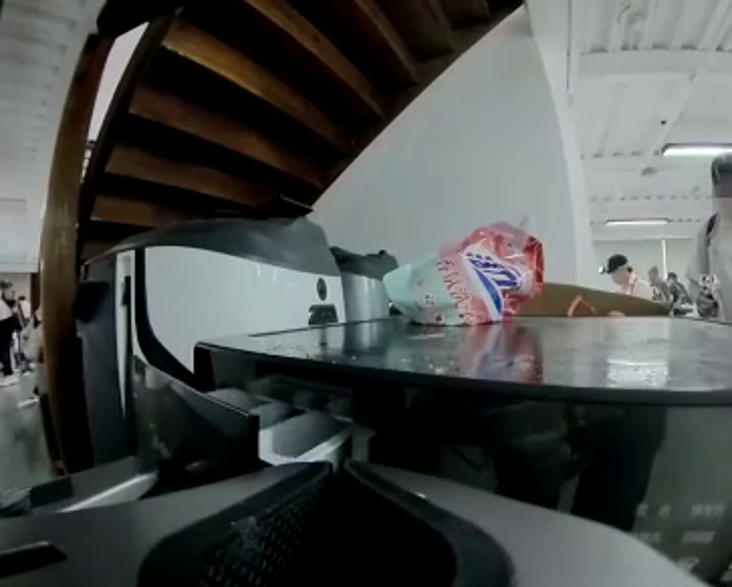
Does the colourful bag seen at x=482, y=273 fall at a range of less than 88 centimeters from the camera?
Yes
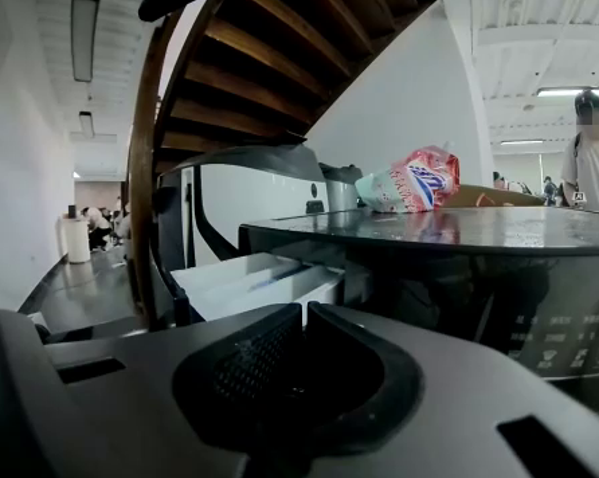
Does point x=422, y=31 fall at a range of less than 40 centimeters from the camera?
No
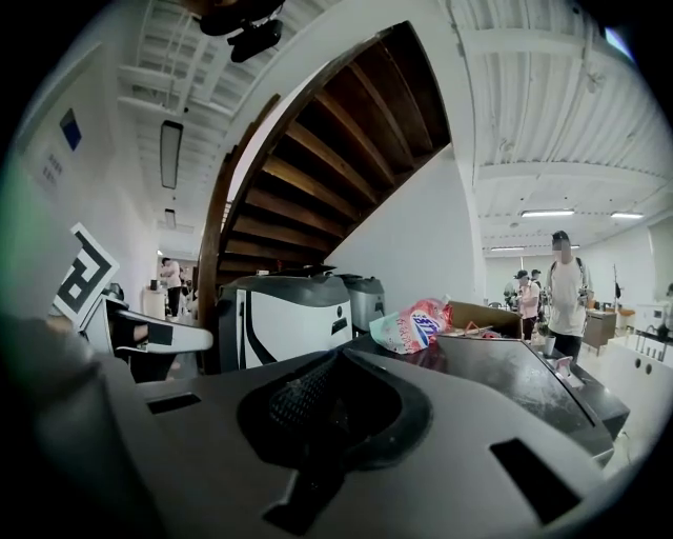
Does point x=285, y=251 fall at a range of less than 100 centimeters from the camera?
No
